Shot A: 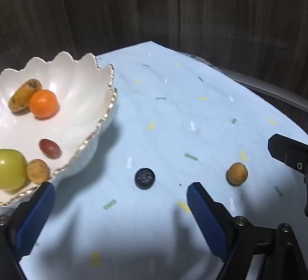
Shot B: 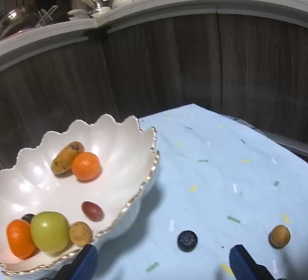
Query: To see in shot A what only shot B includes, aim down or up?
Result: up
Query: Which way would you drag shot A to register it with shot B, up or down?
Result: down
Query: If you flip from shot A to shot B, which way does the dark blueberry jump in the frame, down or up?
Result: down
